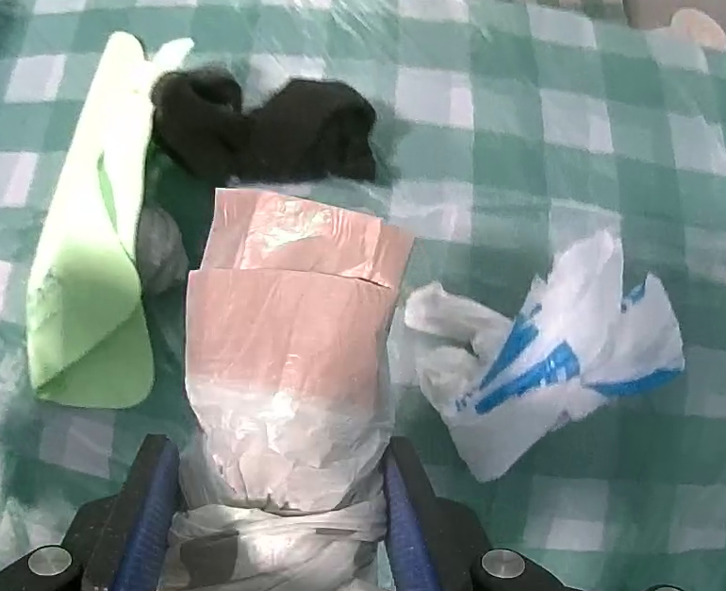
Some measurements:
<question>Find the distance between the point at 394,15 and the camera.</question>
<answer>26 centimeters.</answer>
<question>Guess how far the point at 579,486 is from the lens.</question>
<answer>22 centimeters.</answer>
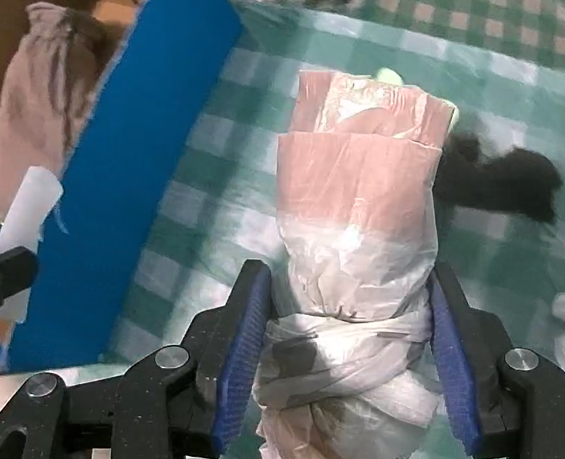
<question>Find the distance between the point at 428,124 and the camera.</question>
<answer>10 centimeters.</answer>
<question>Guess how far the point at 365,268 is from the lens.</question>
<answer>10 centimeters.</answer>
